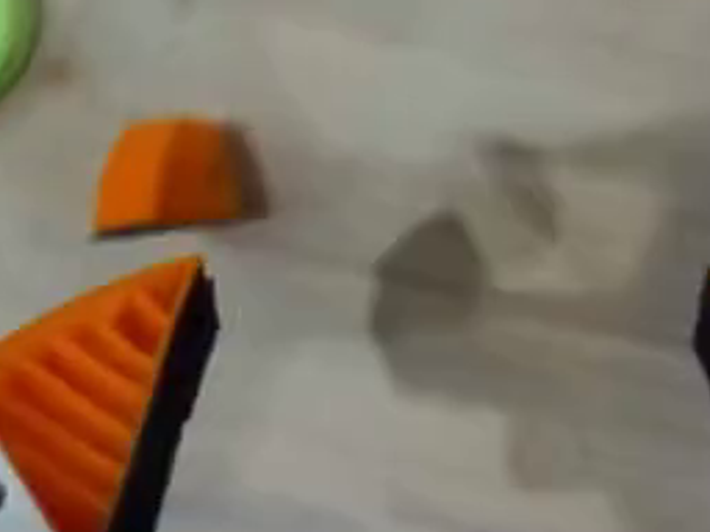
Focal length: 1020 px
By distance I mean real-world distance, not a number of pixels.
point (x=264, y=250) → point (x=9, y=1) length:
0.136 m
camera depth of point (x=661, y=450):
0.378 m
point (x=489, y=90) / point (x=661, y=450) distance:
0.151 m
